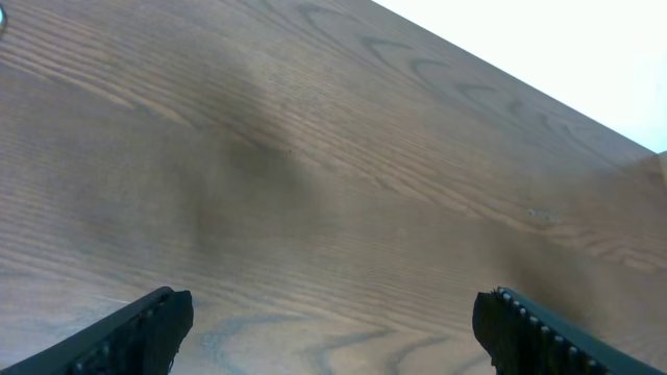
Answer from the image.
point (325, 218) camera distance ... 0.415 m
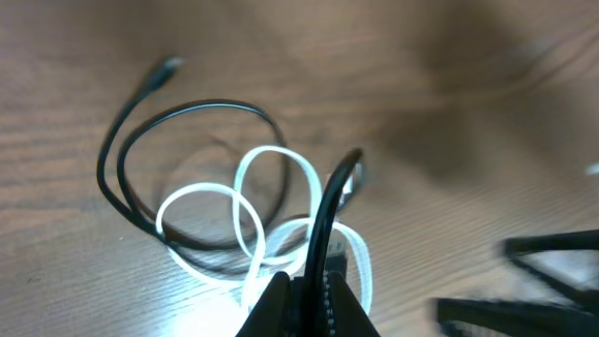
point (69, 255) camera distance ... 0.226 m
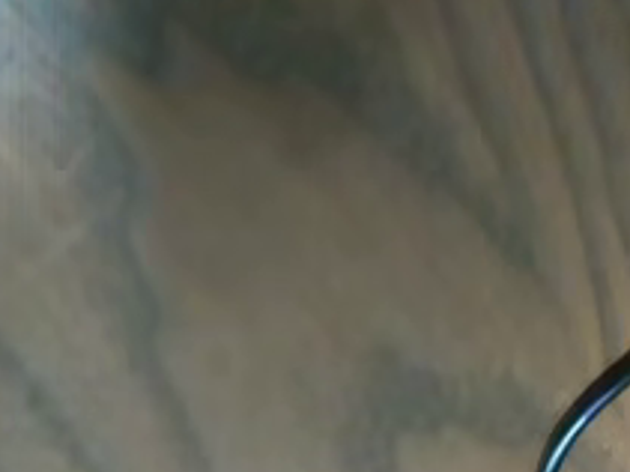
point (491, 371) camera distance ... 0.176 m
